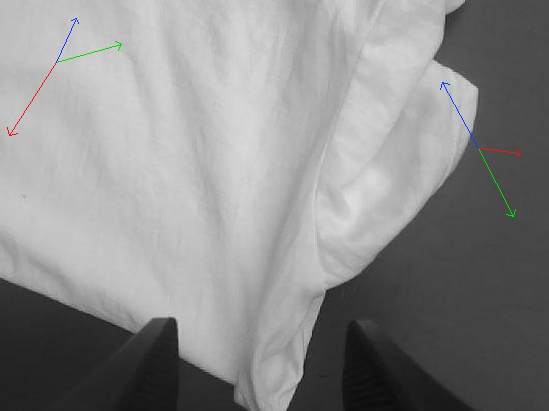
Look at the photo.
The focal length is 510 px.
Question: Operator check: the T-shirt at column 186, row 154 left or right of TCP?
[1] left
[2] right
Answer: 1

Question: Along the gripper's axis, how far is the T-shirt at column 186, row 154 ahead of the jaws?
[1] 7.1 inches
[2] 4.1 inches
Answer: 1

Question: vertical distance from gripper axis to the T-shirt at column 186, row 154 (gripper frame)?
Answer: up: 0.3 inches

